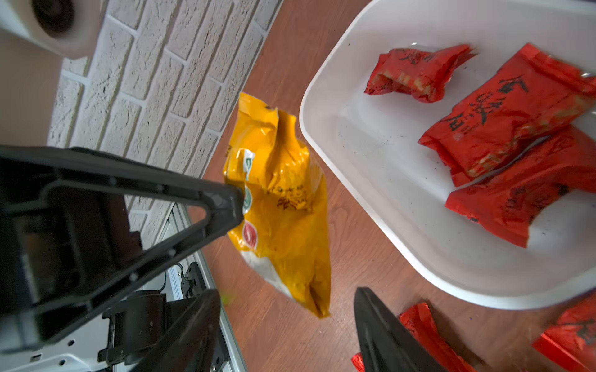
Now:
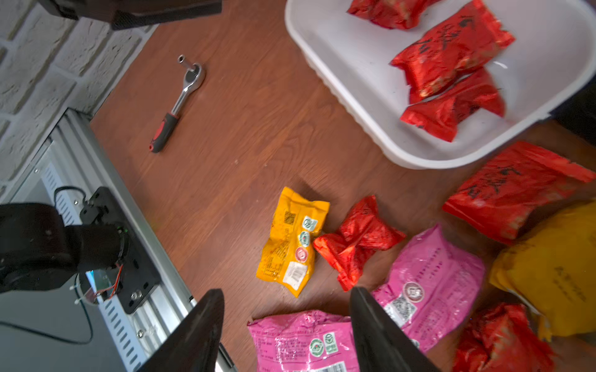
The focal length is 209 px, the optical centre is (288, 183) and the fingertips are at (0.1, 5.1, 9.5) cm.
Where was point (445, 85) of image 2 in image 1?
[503, 161]
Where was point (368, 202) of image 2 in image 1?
[418, 314]
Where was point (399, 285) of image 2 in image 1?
out of view
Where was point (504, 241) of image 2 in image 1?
out of view
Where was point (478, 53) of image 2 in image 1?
[547, 115]
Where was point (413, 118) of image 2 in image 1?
[462, 208]
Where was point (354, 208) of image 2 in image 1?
[402, 318]
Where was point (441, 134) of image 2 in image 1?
[506, 235]
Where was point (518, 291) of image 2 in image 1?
out of view
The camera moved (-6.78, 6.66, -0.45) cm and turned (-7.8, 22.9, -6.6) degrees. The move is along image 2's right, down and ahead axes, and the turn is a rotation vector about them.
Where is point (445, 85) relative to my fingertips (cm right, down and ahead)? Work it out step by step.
Same point in image 1: (503, 161)
Lens distortion: small, but non-square pixels can throw off triangulation
Depth by eye ≈ 21.3 cm
Right of the camera ≈ 16.0 cm
Down from the camera ≈ -9.3 cm
From the fingertips = (right, down, depth) - fingertips = (16.0, -9.3, 21.3) - (0.1, 5.1, 9.5) = (15.9, -14.4, 11.8) cm
Between the fingers? no
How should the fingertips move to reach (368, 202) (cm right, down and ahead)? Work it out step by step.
Same point in image 1: (418, 314)
Lens distortion: small, but non-square pixels can throw off triangulation
Depth by eye ≈ 22.3 cm
Right of the camera = (x - centre x) · depth / focal length = (368 - 288) · 22.3 / 209 = 8.5 cm
Down from the camera = (y - centre y) · depth / focal length = (202 - 183) · 22.3 / 209 = 2.0 cm
From the fingertips = (right, down, depth) - fingertips = (8.5, 2.0, 22.3) - (0.1, 5.1, 9.5) = (8.4, -3.1, 12.8) cm
Between the fingers? no
